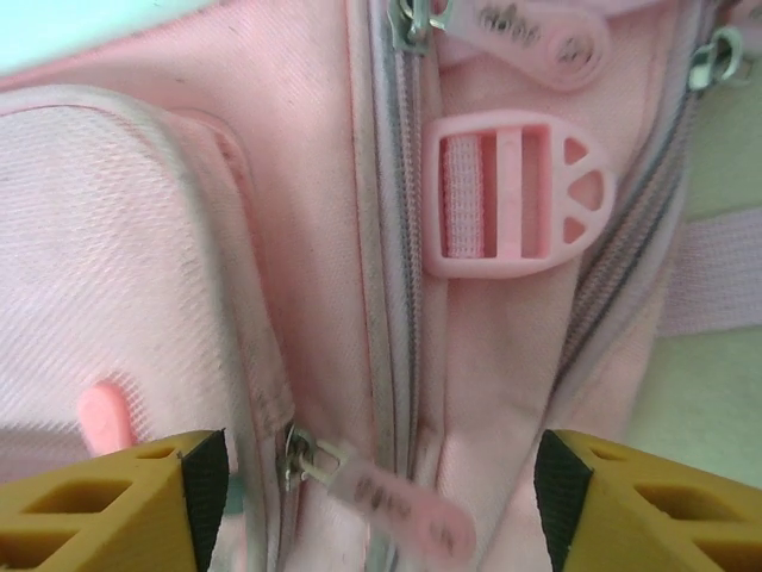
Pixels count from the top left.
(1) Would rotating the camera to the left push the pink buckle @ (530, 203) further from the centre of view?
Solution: Yes
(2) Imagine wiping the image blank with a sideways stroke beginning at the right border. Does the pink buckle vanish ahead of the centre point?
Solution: Yes
